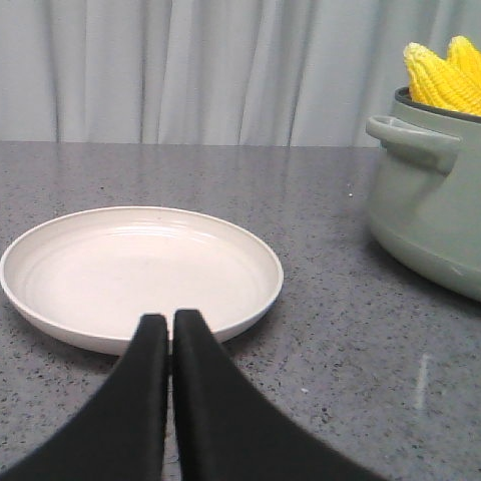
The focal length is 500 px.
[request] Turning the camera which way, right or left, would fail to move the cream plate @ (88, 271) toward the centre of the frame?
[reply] right
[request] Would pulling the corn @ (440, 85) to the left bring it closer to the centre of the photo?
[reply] yes
